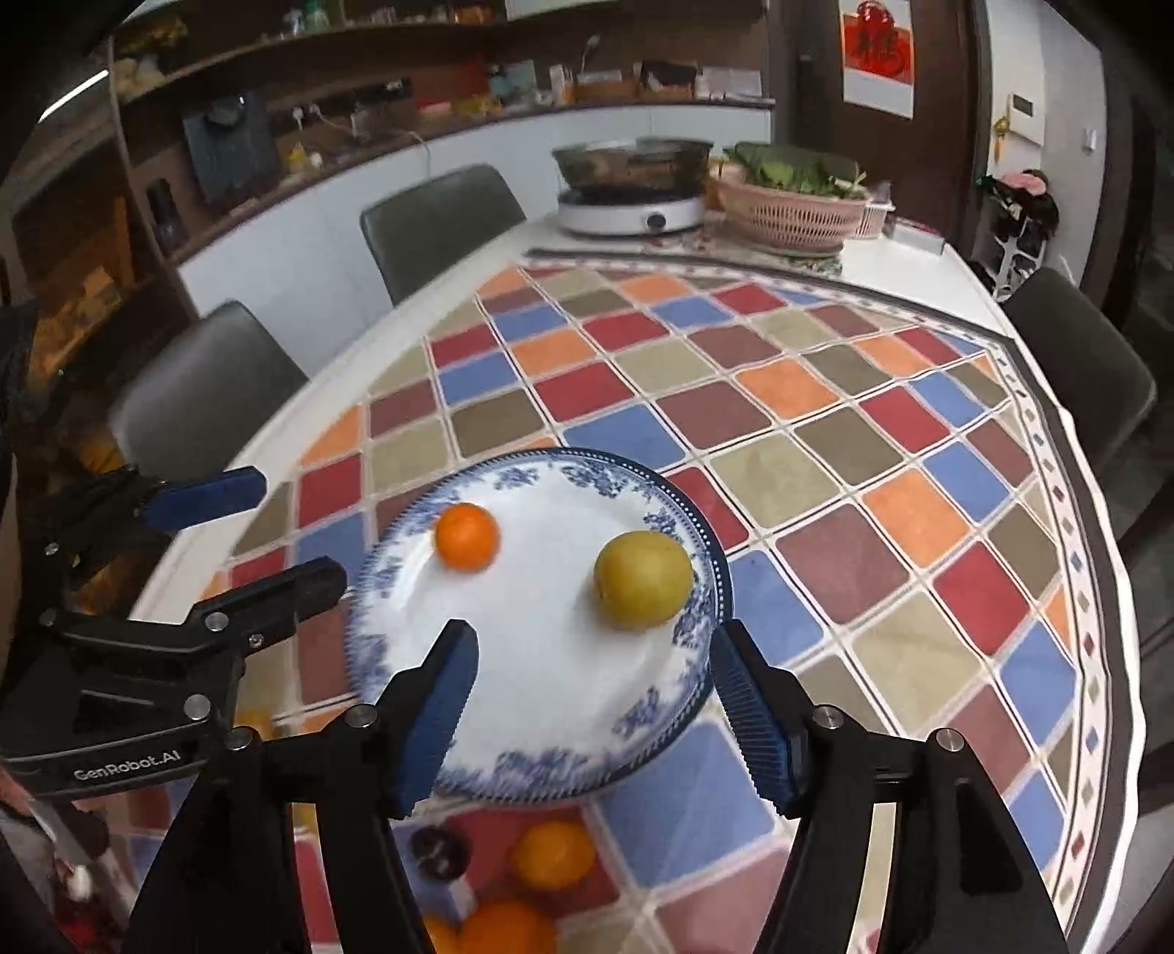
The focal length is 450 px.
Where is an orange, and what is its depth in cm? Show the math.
Location: (467, 534)
Endpoints: (466, 503), (466, 572)
Size in pixels = 572 - 503 = 69 px
Actual size ≈ 3.9 cm
Distance from the camera = focal length · actual size / size in pixels = 450 · 3.9 / 69 = 25.4 cm
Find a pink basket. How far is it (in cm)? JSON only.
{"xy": [772, 216], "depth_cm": 47.2}
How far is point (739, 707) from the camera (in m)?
0.092
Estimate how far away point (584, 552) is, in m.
0.261
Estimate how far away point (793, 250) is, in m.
0.518
